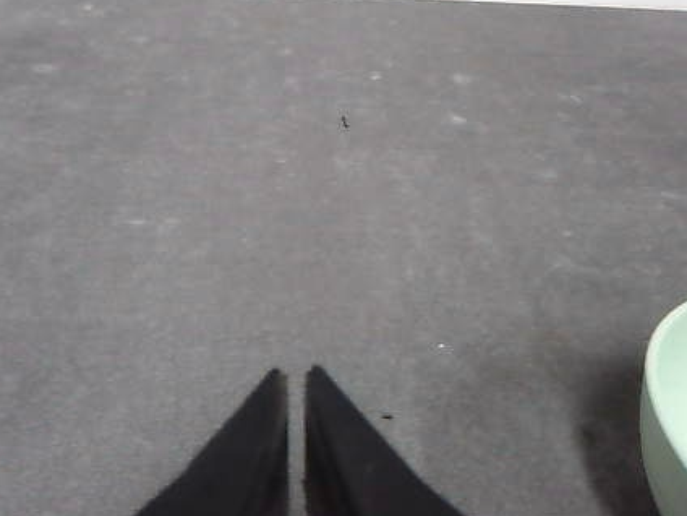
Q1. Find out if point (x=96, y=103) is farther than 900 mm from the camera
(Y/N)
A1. N

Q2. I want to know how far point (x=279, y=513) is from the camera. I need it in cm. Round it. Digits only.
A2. 11

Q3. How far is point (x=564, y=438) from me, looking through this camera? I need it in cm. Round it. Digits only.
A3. 28

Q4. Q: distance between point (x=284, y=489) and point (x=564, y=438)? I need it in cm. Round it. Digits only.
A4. 19

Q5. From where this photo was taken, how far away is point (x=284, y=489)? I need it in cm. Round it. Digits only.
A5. 11

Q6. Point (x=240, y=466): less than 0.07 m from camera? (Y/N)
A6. N

